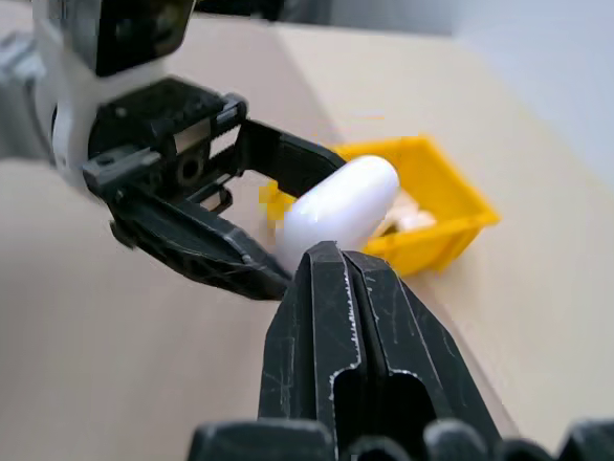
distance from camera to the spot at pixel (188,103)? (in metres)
0.163

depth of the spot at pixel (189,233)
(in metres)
0.136

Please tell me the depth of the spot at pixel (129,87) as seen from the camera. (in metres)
0.163

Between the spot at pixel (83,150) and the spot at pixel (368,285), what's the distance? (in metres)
0.135

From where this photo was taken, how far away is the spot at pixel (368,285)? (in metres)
0.073

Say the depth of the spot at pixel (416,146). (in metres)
0.424

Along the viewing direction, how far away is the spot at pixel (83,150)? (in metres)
0.159

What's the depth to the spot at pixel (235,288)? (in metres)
0.134

